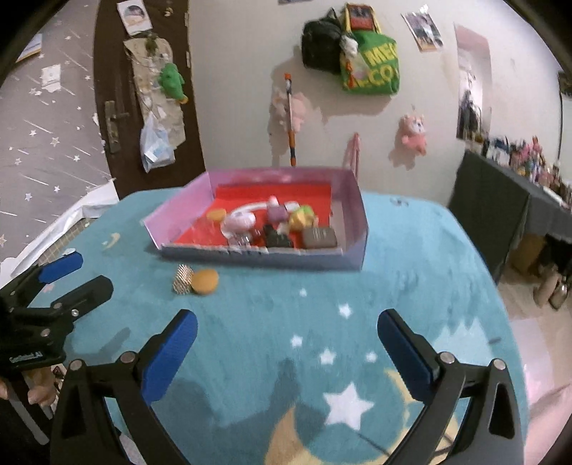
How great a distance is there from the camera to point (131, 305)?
24.2 cm

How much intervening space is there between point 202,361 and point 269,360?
68mm

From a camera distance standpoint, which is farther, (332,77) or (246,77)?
(246,77)

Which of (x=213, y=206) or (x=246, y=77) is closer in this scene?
(x=213, y=206)

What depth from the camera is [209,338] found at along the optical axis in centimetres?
20.7

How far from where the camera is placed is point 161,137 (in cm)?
86.2

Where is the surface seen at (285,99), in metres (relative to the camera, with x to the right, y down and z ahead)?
(-0.008, -0.848, 1.049)

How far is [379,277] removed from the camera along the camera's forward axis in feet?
0.856

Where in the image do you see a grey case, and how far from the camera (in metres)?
[320,236], 0.303 metres

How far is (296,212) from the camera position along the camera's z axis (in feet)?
1.076

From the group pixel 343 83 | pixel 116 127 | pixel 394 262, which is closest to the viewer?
pixel 394 262

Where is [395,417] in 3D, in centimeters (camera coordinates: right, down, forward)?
(9.1, 14.2, 12.6)

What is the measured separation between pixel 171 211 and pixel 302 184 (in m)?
0.258

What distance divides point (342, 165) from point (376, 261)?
116.8 cm

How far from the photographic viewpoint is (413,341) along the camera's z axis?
0.240 feet

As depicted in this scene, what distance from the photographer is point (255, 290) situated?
26.0 cm

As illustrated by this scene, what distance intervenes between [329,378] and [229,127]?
1.500 meters

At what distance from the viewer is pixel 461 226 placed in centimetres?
109.4
